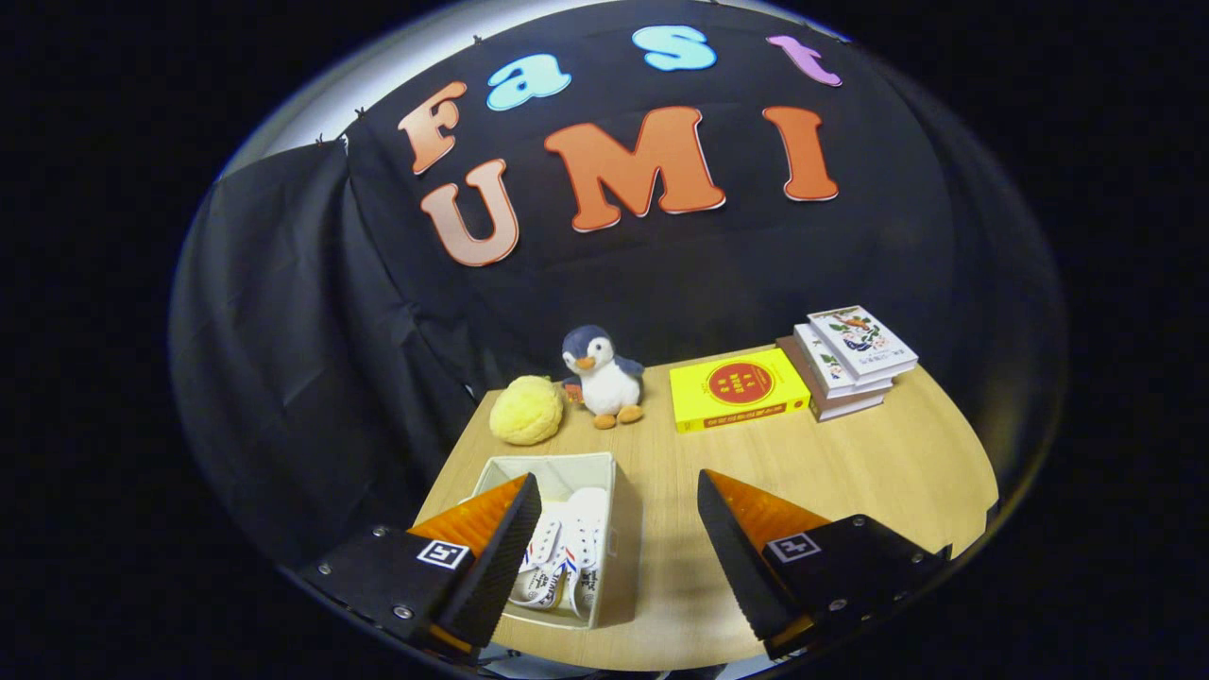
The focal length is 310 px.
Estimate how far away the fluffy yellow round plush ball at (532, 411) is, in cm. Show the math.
Physical span: about 14.2 cm
Edge pixels: (494, 403), (562, 418)
Span in pixels = sqrt((562 - 494)^2 + (418 - 403)^2) = 70 px
Depth = focal length * physical span / span in pixels = 310 * 14.2 / 70 = 62.9 cm
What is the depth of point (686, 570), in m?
0.314
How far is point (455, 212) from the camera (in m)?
0.699
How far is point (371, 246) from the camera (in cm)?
75.6
